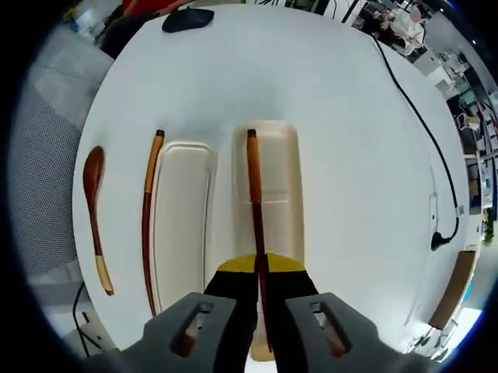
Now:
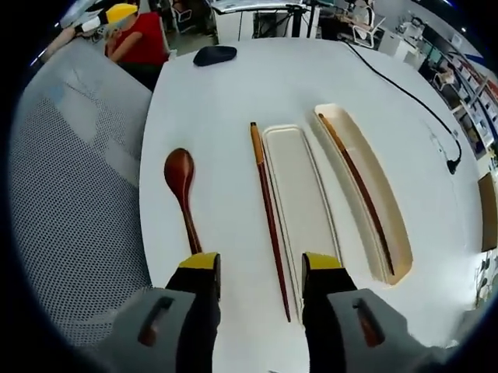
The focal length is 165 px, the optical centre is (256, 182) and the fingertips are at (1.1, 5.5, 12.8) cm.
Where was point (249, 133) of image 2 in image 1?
[151, 144]
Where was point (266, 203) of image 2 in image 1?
[143, 249]
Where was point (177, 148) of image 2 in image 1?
[97, 146]
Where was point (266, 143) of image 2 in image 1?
[160, 163]
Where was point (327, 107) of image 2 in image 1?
[270, 123]
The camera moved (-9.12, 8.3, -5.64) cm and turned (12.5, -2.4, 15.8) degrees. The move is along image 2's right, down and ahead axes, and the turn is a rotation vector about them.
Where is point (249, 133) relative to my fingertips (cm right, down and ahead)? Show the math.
In image 1: (151, 144)
Lens distortion: too large to triangulate
Depth ≈ 20.4 cm
Right of the camera ≈ -0.9 cm
Down from the camera ≈ -6.3 cm
Offset = (right, down, depth) − fingertips = (-0.9, -6.3, 20.4) − (1.1, 5.5, 12.8) = (-2.0, -11.8, 7.6) cm
Would closing now pinch that exact spot? no
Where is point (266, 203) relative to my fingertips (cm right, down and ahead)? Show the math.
In image 1: (143, 249)
Lens distortion: too large to triangulate
Depth ≈ 16.7 cm
Right of the camera = (x − centre x) × depth / focal length = (266 − 256) × 16.7 / 165 = 1.0 cm
Down from the camera = (y − centre y) × depth / focal length = (203 − 182) × 16.7 / 165 = 2.1 cm
Offset = (right, down, depth) − fingertips = (1.0, 2.1, 16.7) − (1.1, 5.5, 12.8) = (-0.1, -3.4, 3.9) cm
Would closing now pinch that exact spot? no
